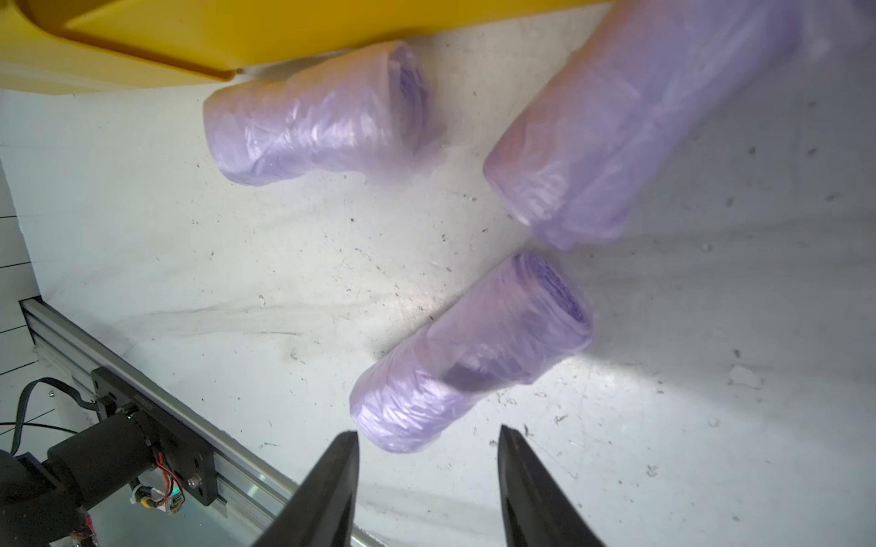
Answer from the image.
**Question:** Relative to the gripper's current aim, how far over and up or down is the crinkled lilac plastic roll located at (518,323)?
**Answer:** 2.7 cm to the right and 3.3 cm up.

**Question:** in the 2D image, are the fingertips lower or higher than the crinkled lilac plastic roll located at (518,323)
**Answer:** In the 2D image, the fingertips appear lower than the crinkled lilac plastic roll located at (518,323).

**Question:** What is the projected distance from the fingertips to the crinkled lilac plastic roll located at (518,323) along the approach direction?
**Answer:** Close to 1.6 cm.

